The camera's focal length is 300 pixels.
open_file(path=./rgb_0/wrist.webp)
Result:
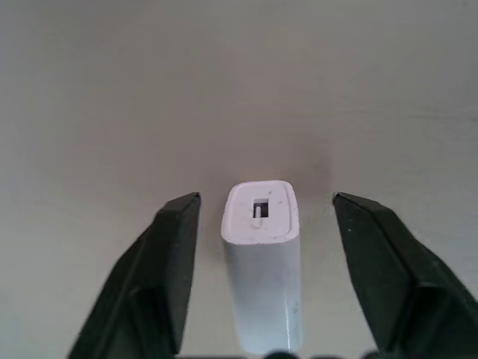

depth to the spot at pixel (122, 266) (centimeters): 7.1
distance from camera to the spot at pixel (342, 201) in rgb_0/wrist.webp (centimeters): 10.2
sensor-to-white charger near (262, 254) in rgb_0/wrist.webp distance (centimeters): 8.7
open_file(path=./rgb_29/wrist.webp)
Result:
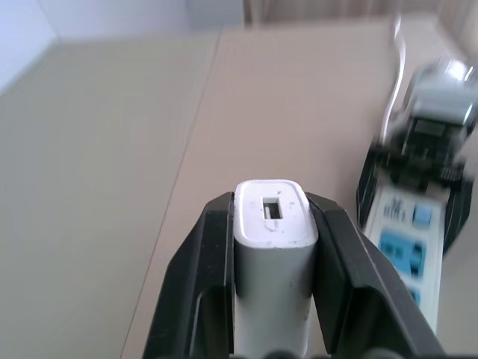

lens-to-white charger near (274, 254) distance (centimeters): 7.0
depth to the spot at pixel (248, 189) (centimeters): 9.1
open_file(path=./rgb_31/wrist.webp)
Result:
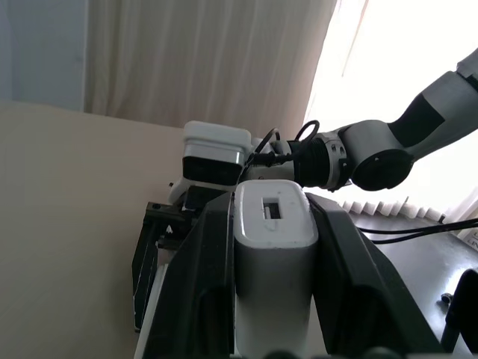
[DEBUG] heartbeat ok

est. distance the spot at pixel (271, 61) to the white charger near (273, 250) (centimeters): 118.3
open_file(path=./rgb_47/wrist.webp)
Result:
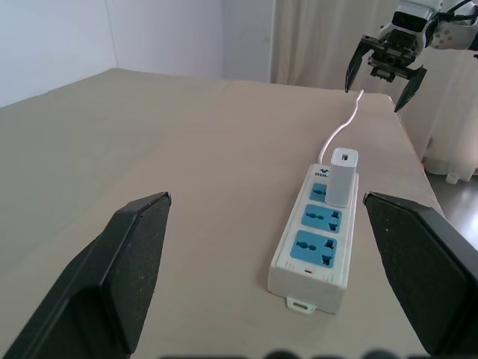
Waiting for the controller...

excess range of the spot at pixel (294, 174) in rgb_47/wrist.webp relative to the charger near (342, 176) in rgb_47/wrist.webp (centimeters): 13.5
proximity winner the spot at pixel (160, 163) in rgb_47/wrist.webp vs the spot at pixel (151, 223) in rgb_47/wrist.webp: spot at pixel (151, 223) in rgb_47/wrist.webp
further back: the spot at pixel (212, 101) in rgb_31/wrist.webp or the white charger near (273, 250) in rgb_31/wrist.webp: spot at pixel (212, 101) in rgb_31/wrist.webp
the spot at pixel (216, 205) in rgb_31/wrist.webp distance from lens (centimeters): 8.5
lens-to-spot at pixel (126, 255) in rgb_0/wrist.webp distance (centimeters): 7.3
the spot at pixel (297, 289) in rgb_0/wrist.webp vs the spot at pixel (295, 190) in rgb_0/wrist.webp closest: spot at pixel (297, 289) in rgb_0/wrist.webp
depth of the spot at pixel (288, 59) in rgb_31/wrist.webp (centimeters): 115.4
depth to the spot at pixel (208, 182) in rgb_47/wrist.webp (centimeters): 39.4
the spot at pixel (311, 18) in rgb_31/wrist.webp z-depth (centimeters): 110.5
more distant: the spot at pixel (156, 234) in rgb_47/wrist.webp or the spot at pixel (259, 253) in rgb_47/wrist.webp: spot at pixel (259, 253) in rgb_47/wrist.webp
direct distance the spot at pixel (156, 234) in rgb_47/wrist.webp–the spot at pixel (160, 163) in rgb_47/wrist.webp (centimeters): 36.1
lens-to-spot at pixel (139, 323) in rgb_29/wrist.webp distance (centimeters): 25.8
